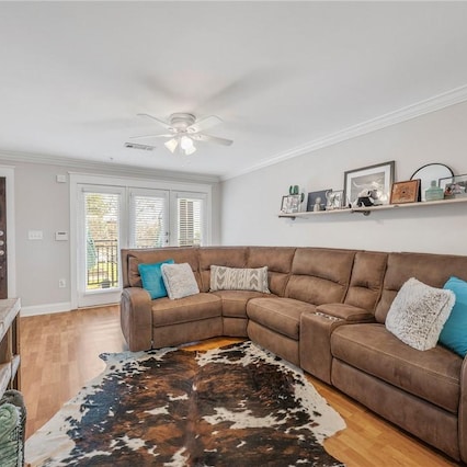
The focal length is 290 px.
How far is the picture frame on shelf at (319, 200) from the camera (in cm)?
369.5
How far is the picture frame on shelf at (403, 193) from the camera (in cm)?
268.9
